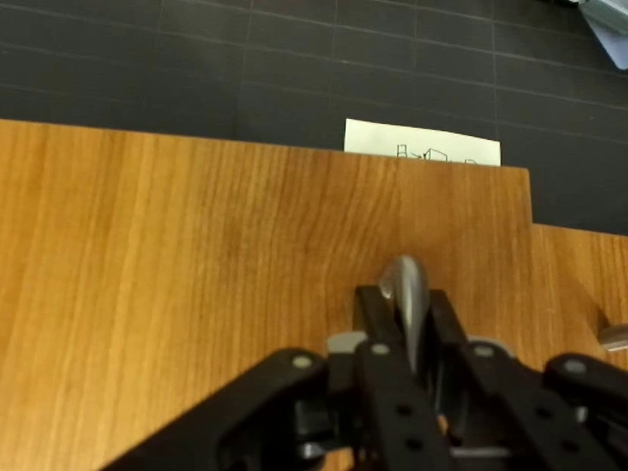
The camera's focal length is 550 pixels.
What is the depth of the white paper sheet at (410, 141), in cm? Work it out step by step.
Real size ≈ 18.2 cm
Edges: (344, 134), (499, 152)
Apparent size = √((499 - 344)² + (152 - 134)²) = 156 px
Depth = focal length · real size / apparent size = 550 · 18.2 / 156 = 64.2 cm
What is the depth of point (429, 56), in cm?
65.9
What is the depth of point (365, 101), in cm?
63.0
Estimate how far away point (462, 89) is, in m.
0.65
